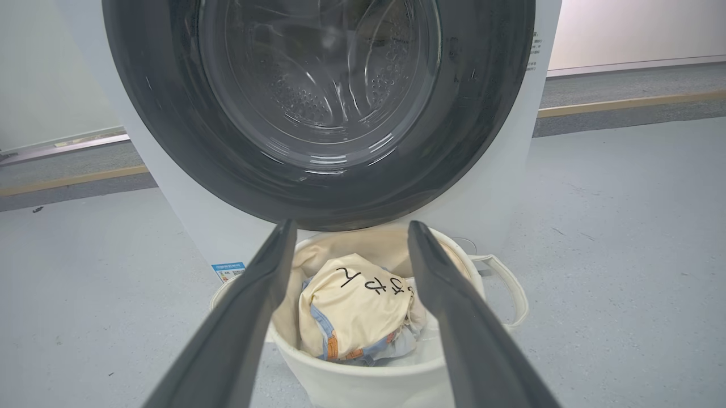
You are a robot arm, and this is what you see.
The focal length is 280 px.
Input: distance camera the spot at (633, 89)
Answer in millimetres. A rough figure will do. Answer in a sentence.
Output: It's roughly 1116 millimeters from the lens.
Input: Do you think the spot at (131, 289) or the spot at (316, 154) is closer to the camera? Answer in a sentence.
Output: That would be the spot at (316, 154).
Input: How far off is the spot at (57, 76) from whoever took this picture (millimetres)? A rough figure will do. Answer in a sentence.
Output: The depth is 1147 millimeters.
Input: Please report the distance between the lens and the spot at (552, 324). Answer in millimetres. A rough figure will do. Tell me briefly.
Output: Approximately 523 millimeters.
